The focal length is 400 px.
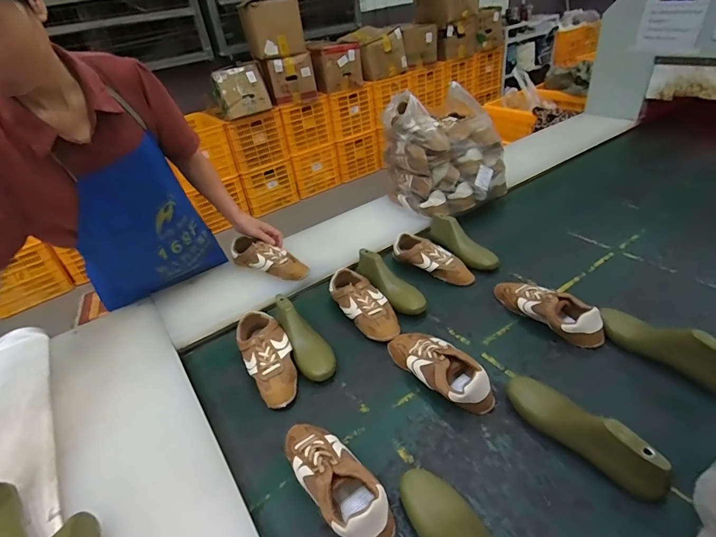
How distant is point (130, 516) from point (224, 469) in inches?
5.65

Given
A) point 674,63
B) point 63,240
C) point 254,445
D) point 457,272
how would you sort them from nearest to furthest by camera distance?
point 254,445 < point 63,240 < point 457,272 < point 674,63

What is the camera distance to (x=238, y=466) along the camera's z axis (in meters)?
0.711

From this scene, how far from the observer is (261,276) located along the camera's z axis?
3.523 feet

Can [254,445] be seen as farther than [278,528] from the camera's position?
Yes

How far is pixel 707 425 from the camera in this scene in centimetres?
68.1

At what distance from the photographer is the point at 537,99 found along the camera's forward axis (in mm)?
2444

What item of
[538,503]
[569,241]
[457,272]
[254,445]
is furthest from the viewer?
[569,241]

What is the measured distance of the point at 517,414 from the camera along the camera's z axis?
0.722m

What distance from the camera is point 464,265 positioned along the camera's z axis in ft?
3.540

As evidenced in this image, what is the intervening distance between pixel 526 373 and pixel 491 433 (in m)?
0.161

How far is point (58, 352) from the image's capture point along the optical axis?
37.38 inches

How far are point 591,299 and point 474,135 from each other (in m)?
0.586

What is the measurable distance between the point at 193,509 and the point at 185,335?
42.0cm

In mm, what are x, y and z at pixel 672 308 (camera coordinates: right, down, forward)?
(732, 93, 940)

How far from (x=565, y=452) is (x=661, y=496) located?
0.129 m

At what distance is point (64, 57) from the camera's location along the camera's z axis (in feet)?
2.418

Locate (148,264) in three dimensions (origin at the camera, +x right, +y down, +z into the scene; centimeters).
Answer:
(-52.4, -1.0, 101.2)

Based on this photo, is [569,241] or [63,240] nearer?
[63,240]

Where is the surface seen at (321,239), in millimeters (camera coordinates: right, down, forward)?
(-134, -107, 1472)

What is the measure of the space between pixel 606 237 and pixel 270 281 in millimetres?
1033

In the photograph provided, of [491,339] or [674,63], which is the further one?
[674,63]

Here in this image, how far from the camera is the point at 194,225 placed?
105.5 centimetres
